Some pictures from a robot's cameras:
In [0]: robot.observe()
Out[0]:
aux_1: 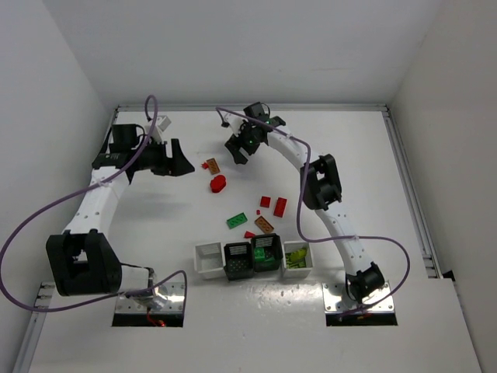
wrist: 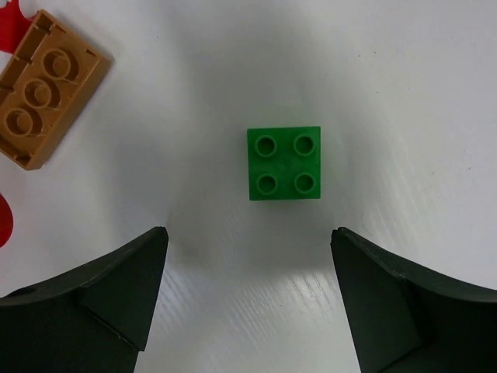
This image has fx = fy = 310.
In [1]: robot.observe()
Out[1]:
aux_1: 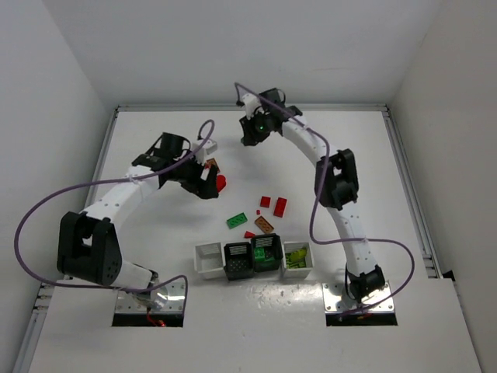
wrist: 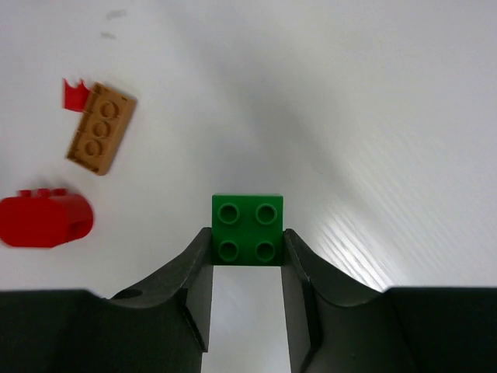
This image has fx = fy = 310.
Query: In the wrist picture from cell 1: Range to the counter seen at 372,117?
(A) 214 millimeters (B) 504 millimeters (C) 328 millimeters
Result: A
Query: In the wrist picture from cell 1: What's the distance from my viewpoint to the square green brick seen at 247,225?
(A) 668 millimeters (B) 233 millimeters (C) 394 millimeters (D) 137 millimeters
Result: D
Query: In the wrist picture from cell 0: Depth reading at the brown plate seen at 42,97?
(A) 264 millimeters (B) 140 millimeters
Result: B
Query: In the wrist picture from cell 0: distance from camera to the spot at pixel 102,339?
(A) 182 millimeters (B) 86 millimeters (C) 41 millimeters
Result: B
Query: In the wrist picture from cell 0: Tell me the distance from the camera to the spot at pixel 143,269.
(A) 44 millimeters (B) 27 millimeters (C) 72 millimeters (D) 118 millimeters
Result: D
